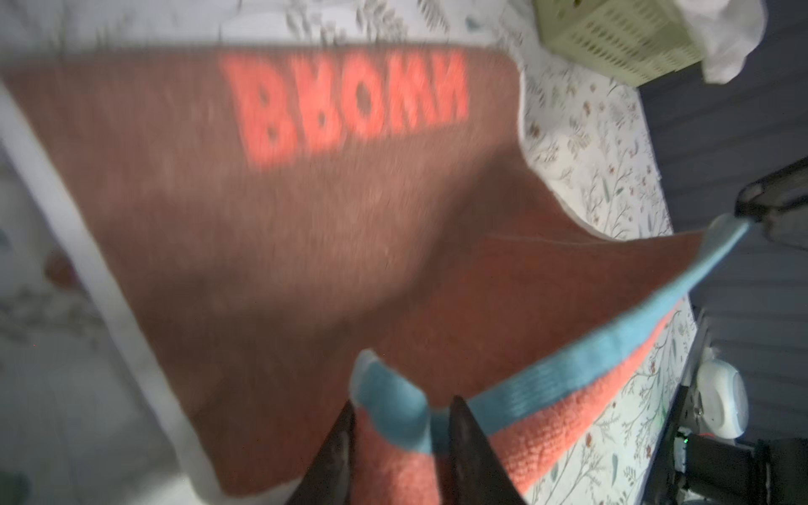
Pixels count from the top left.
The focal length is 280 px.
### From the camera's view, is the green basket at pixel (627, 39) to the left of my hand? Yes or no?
no

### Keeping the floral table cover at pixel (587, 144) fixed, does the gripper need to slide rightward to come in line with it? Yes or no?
yes

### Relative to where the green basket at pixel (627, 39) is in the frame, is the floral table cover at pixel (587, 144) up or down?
down

